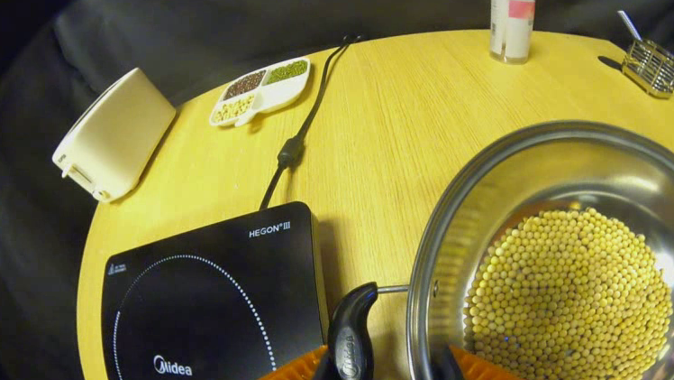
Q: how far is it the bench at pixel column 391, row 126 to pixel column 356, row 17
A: 303 mm
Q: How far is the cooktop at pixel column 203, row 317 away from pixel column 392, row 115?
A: 264 mm
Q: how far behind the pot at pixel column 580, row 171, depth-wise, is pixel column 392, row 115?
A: 147 mm
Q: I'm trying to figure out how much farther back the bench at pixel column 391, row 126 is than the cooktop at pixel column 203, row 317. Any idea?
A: 119 mm
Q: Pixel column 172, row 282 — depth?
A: 184 mm
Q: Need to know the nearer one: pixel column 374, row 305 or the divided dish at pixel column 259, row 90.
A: pixel column 374, row 305
